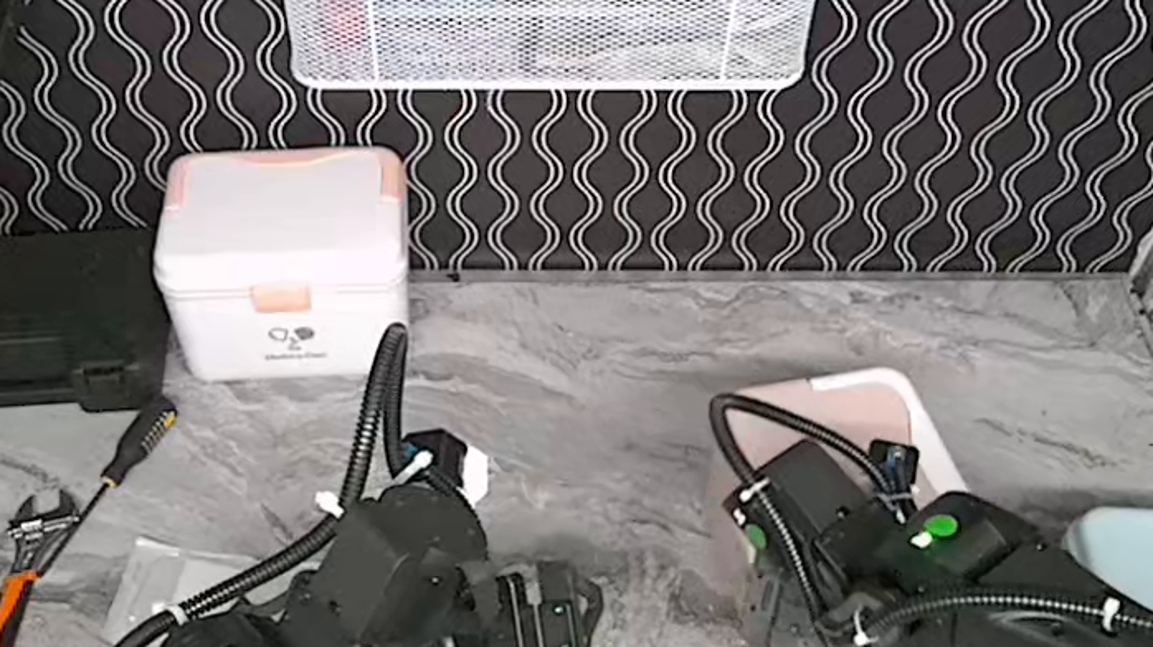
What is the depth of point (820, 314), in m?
1.22
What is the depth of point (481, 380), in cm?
116.0
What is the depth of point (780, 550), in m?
0.66
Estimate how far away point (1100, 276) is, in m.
1.25
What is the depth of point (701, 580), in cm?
101.1
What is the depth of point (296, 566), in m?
0.58
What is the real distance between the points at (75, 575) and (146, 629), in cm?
48.4
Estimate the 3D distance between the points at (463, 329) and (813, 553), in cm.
60.8
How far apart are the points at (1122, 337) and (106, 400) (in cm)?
96.1
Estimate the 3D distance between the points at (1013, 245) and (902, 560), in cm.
75.5
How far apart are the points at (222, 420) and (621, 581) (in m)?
0.39
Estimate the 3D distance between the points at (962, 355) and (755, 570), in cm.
48.9
